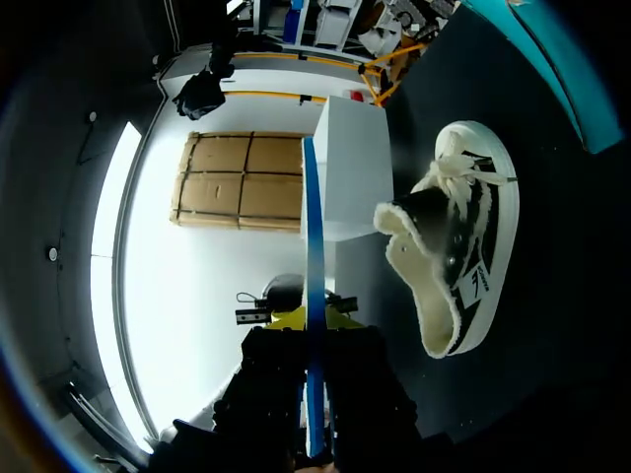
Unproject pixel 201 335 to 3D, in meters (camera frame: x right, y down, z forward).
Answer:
(-0.933, 0.837, 1.371)

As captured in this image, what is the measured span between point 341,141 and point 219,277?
4.747 ft

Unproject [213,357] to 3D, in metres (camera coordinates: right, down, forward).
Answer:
(-0.849, 1.029, 1.354)

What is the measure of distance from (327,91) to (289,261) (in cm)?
174.8

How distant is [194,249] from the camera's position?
146.4 centimetres

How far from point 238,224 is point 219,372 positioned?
1.283 meters

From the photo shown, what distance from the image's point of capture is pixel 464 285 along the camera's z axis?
13.8 centimetres

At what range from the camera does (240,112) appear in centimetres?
165.9

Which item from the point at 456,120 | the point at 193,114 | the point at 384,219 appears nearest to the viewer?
the point at 384,219

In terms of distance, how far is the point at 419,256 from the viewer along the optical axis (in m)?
0.196

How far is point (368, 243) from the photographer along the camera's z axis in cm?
50.0

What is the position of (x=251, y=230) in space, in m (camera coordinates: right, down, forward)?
(-0.487, -0.025, 1.544)

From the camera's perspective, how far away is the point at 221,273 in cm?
147.4

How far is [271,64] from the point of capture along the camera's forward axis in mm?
1508

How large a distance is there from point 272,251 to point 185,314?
0.928 metres

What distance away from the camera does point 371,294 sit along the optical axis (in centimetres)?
45.4

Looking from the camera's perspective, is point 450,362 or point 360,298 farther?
point 360,298

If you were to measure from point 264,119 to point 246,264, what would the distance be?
129.8 cm

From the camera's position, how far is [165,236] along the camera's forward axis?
143.6cm

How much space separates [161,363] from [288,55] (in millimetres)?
3021

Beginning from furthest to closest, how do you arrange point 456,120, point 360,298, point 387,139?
point 360,298 > point 387,139 > point 456,120

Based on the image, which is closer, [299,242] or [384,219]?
[384,219]

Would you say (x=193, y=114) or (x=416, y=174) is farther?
(x=193, y=114)
